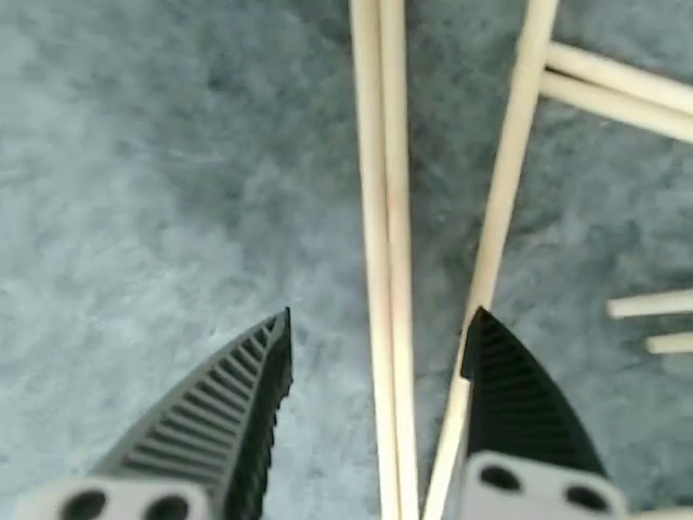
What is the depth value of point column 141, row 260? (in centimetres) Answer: about 14 cm
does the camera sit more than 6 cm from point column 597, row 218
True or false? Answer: true
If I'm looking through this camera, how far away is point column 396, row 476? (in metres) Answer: about 0.17 m
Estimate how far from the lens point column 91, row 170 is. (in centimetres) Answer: about 13 cm
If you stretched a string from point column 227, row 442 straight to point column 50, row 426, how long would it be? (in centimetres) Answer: about 11 cm
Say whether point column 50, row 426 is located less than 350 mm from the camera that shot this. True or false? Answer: true
